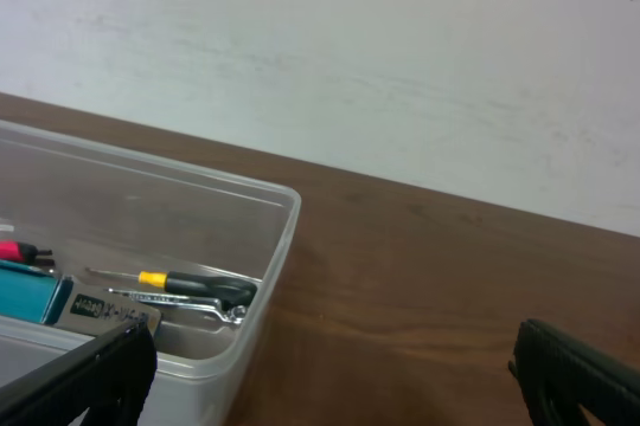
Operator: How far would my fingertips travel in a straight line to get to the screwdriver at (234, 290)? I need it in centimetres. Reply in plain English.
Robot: 24.3 centimeters from the fingertips.
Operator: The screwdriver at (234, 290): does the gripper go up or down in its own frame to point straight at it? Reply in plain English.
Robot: It's down.
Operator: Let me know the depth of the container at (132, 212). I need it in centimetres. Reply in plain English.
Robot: Around 34.7 centimeters.
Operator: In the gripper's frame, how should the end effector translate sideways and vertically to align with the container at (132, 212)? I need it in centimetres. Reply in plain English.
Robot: Move 17.8 centimeters left and 7.4 centimeters down.
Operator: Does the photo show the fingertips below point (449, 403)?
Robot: No.
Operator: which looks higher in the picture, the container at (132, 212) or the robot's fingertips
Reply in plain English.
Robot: In the picture, the container at (132, 212) appears higher than the robot's fingertips.
